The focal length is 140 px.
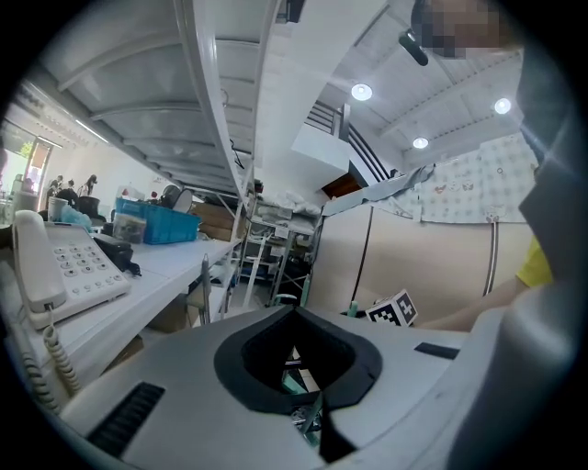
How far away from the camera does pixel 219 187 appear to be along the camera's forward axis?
1.012m

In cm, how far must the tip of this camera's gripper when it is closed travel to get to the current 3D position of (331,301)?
149.3

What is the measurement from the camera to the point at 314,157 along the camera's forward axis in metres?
2.022

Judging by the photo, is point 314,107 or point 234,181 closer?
point 234,181

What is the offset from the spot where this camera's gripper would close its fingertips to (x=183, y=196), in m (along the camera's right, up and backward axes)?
(-0.558, 0.241, -0.453)

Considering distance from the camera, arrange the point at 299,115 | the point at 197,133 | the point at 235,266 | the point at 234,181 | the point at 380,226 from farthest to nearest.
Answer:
the point at 235,266 → the point at 299,115 → the point at 380,226 → the point at 234,181 → the point at 197,133

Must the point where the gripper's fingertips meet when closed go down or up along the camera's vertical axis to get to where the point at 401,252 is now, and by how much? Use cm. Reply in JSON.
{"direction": "down", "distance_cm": 6.8}

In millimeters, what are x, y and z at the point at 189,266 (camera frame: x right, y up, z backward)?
(-306, -94, -342)

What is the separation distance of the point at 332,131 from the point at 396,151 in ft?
15.024

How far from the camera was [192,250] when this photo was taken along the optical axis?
52.8 centimetres

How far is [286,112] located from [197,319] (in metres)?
2.038

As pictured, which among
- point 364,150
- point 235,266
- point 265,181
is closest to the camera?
point 235,266

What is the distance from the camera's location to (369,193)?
1.154 meters

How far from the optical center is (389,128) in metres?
3.827

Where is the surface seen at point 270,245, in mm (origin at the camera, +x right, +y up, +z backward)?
(-515, -231, -2907)

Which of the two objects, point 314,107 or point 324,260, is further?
point 314,107

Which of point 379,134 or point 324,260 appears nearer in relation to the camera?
point 324,260

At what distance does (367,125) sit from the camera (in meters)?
4.132

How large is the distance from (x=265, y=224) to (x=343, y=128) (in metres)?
2.552

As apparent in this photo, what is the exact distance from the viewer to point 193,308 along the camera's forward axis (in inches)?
20.52

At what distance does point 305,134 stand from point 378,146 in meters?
4.202

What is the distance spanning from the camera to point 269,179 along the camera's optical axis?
123.59 inches

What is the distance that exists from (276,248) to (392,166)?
5.422m

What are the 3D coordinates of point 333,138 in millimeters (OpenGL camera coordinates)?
(701, 1736, -2137)

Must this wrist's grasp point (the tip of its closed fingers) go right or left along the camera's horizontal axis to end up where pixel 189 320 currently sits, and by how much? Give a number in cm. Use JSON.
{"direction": "left", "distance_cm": 47.2}

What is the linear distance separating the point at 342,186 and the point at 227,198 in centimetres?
284.6

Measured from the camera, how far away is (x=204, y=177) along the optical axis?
80.0 cm
